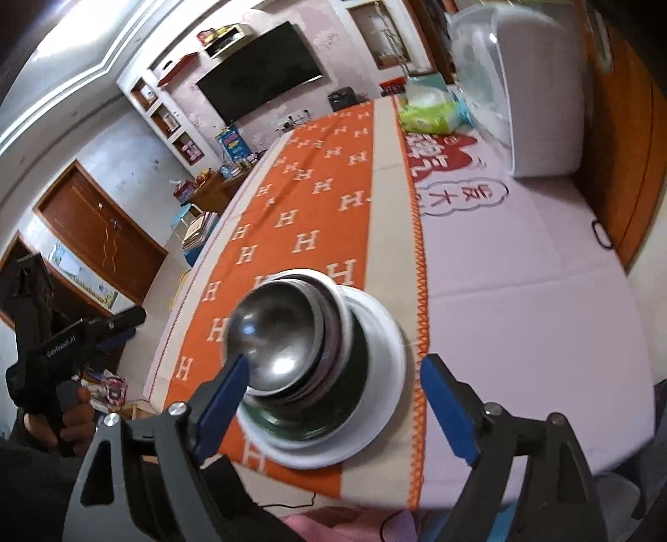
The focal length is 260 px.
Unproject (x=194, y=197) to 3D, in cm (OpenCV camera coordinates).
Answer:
(-147.1, -93.6, 227.0)

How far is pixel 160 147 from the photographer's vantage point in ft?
9.44

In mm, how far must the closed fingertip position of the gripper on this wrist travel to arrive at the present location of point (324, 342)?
75

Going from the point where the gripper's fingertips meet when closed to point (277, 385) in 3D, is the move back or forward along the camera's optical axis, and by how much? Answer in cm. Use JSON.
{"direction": "forward", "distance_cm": 7.1}

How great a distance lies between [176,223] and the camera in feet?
7.19

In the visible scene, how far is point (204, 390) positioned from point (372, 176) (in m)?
0.49

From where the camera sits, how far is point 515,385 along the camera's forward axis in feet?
0.61

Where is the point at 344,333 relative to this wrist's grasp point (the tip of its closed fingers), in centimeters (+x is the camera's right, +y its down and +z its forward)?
(0.7, 0.3, 8.6)

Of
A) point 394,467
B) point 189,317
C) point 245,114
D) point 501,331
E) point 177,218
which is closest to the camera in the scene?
point 394,467

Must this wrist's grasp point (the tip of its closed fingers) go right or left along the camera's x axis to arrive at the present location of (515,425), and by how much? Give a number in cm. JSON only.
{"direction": "right", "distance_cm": 5.9}

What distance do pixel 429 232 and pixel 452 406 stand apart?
0.30 meters

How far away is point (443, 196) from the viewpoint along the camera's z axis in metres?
0.36

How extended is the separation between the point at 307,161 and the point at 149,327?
2.60 m

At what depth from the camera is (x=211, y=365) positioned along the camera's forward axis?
37.3 cm

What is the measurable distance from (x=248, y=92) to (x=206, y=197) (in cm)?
114.1

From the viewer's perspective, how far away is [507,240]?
0.27m

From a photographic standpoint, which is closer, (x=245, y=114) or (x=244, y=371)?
(x=244, y=371)

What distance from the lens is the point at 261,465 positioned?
0.24 meters

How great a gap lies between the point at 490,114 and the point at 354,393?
1.372ft

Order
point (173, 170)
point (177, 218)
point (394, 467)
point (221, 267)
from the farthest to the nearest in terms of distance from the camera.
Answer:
point (173, 170), point (177, 218), point (221, 267), point (394, 467)

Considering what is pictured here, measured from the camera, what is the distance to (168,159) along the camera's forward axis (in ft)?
9.98

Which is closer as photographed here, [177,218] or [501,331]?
[501,331]

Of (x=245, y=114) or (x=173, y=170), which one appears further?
(x=173, y=170)

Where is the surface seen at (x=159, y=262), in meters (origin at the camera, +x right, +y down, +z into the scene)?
(-2.531, -0.354, 3.025)

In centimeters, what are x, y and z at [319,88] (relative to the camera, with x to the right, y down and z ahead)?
(-13.8, -171.9, 171.6)

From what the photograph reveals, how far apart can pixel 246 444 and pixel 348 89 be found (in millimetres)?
2214

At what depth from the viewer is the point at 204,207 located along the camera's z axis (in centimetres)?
237.8
